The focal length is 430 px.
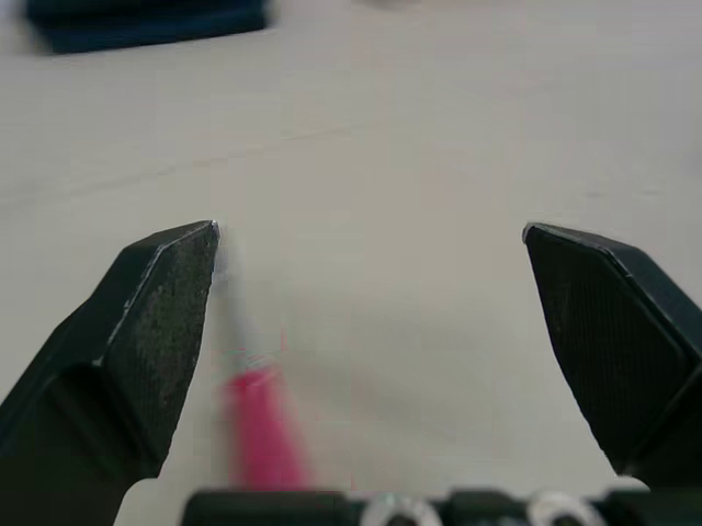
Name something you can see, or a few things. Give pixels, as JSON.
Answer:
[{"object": "screwdriver", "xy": [255, 422]}]

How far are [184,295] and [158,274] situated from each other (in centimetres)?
1.1

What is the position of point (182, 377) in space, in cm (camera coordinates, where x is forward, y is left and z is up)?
(7.4, 3.0, -2.0)

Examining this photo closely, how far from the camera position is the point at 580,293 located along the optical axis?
0.076 metres

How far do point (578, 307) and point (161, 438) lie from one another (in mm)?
74

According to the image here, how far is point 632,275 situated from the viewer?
0.215ft

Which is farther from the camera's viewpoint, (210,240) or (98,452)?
(210,240)

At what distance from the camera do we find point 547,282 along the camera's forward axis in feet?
0.289

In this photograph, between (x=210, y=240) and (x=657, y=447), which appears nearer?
(x=657, y=447)

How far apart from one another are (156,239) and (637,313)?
0.263ft

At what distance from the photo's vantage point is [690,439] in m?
0.057

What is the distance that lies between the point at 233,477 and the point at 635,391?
0.106 meters

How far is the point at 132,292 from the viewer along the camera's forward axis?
6.1cm

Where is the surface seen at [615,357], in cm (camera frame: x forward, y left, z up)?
(6.7, -4.2, -1.5)

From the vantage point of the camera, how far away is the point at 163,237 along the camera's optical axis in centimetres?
8.0

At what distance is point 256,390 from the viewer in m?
0.151

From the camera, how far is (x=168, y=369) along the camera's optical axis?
0.069 m
